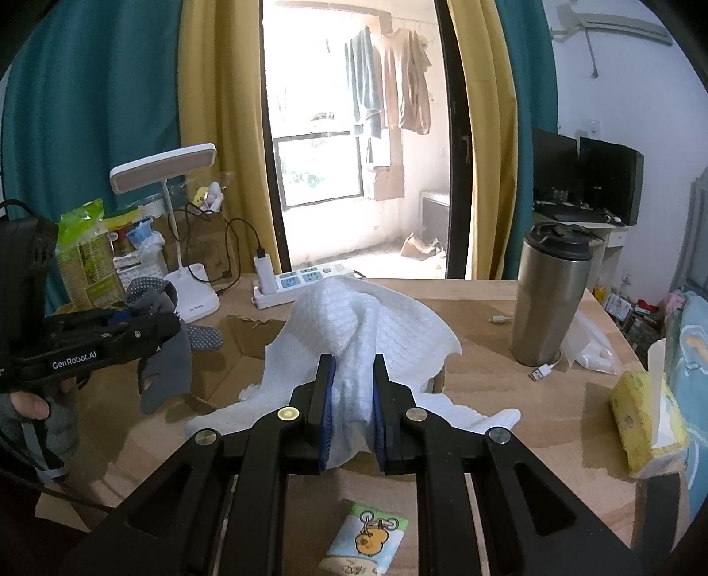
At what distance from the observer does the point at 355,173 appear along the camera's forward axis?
91.84 inches

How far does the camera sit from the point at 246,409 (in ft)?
0.408

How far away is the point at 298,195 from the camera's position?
2.273 m

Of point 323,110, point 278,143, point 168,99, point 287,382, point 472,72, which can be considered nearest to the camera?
point 287,382

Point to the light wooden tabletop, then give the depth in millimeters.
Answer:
[505, 357], 307 millimeters

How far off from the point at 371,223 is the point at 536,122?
5.783 feet

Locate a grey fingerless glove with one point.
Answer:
(63,430)

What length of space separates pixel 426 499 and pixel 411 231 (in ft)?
9.094

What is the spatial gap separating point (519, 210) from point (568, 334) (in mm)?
787

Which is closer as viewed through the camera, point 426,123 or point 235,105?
point 235,105

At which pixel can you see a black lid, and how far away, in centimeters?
(558, 243), 21.1 centimeters

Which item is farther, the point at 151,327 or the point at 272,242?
the point at 272,242

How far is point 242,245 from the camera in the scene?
2.083ft

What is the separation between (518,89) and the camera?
64.7cm

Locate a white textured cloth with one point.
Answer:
[376, 328]

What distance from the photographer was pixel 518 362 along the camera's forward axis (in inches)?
11.59

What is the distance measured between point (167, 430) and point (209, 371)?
99 millimetres

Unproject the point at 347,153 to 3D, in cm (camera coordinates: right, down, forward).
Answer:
(-2.1, -120.9, 221.2)

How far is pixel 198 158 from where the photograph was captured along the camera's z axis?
0.985 feet

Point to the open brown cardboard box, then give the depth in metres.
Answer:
[248,341], 0.337 metres

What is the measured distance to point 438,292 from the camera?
1.531 ft

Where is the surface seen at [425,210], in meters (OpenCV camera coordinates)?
(0.724, -0.760, 2.474)
